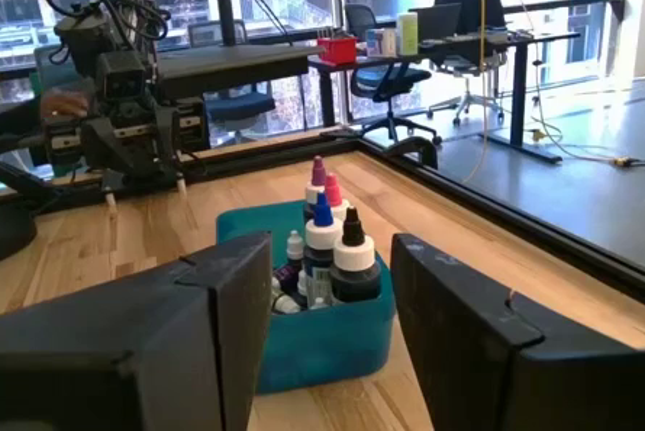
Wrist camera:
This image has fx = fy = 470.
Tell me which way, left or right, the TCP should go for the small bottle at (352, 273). Right.
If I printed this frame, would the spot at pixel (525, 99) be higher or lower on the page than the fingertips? Higher.
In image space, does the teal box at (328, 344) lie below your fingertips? Yes.
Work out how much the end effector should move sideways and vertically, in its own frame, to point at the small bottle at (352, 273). Right 2.9 centimeters, down 11.7 centimeters.
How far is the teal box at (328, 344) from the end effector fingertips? 22.5 centimeters.
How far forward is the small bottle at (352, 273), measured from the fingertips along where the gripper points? 17.3 centimeters.
